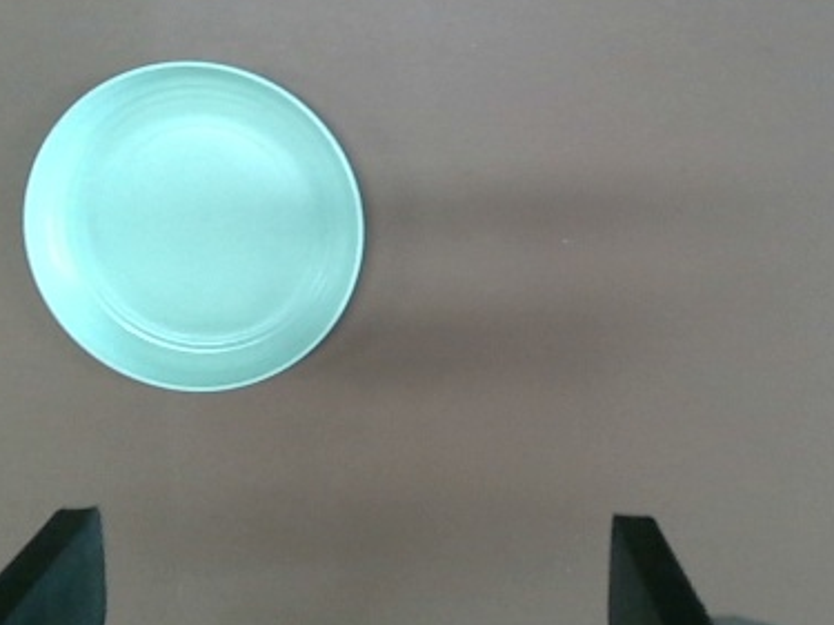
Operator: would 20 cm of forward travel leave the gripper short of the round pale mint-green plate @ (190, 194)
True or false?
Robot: True.
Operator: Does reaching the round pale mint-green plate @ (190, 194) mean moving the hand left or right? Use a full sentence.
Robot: The side of the gripper that the round pale mint-green plate @ (190, 194) is on is the left.
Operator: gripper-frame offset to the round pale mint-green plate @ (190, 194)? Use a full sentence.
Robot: In the end effector's own frame, reaching the round pale mint-green plate @ (190, 194) takes a move of 12.6 cm left, 3.3 cm up and 36.7 cm forward.
